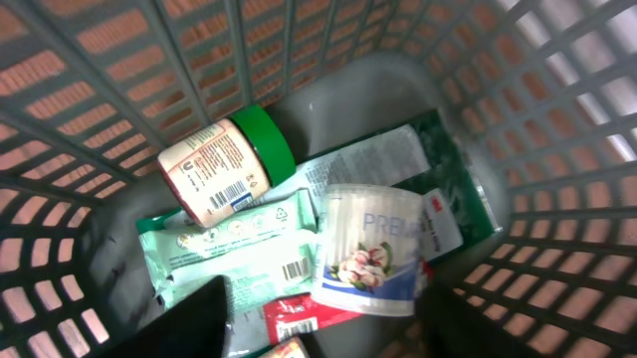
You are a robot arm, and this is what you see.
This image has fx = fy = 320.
Does reaching the grey basket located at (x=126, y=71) mean moving the hand left or right?

left

Tell me the up/down offset of the grey basket relative to the end effector's line of sight in the wrist image. Report lengths in centimeters. No need to be exact. Positive means up.

5

How far away along the pointing direction is the grey basket from the gripper fingertips? Report lengths in centimeters. No need to be exact.

9

